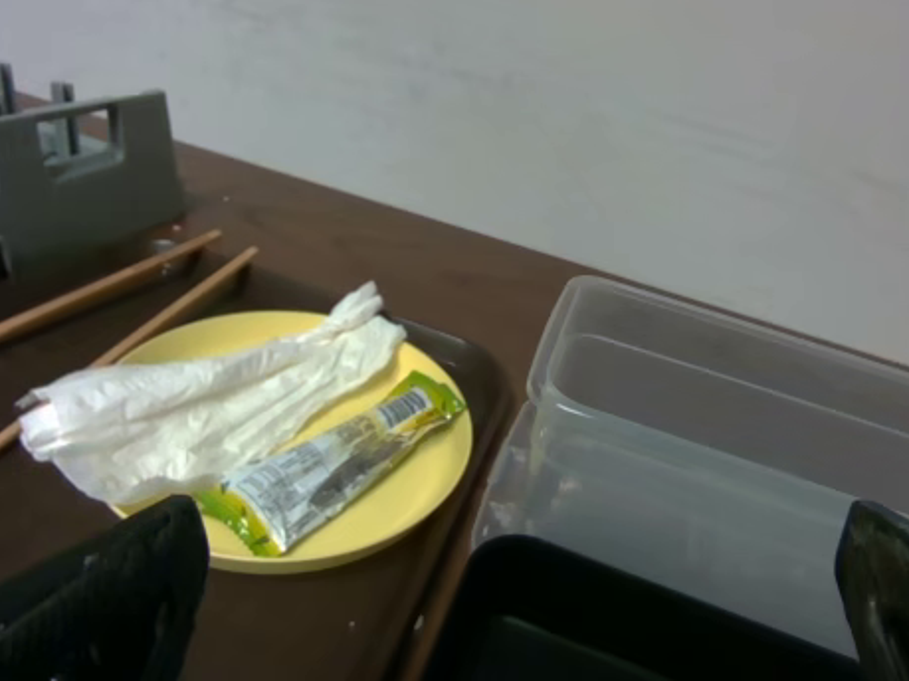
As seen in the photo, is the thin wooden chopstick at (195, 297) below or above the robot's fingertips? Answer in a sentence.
In the photo, the thin wooden chopstick at (195, 297) is above the robot's fingertips.

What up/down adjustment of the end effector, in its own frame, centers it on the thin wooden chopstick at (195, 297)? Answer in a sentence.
The up/down offset of the thin wooden chopstick at (195, 297) from the tool axis, in the tool frame, is 82 millimetres down.

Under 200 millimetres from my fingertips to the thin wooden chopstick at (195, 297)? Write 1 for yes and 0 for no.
0

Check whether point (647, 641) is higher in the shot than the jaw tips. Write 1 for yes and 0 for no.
0.

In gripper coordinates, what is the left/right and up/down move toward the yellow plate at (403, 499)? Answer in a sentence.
The sideways and vertical offset from the gripper's axis to the yellow plate at (403, 499) is 55 millimetres to the left and 138 millimetres down.

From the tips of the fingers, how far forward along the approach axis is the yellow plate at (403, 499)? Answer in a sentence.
Along the tool axis, the yellow plate at (403, 499) sits beyond the tool tip by 177 millimetres.

